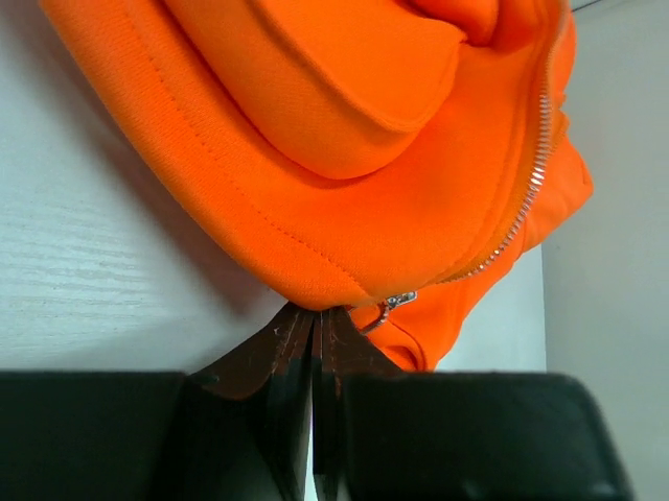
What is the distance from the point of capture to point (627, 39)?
2.212 feet

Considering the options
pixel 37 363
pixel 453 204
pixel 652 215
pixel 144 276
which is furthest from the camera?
pixel 652 215

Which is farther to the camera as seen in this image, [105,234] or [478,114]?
[478,114]

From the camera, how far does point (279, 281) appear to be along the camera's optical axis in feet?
0.38

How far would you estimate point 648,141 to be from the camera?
0.64 m

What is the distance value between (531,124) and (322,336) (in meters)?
0.12

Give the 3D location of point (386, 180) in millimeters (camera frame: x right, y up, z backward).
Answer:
(21, 28, -150)

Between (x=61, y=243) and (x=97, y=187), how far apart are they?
0.02m

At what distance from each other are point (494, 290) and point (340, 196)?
339 millimetres

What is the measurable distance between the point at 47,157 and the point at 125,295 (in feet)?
0.13

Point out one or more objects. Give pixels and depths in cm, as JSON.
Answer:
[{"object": "light zipper strip", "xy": [540, 157], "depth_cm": 15.5}]

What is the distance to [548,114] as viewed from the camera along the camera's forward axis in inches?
6.23

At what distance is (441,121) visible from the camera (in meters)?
0.17

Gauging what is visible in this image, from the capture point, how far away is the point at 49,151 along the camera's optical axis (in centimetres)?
9.8

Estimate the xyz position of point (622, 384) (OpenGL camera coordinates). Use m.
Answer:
(0.462, -0.202, -0.638)

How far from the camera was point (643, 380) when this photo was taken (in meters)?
0.62

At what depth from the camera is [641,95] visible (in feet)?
2.15

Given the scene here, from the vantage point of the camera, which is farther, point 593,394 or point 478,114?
point 478,114
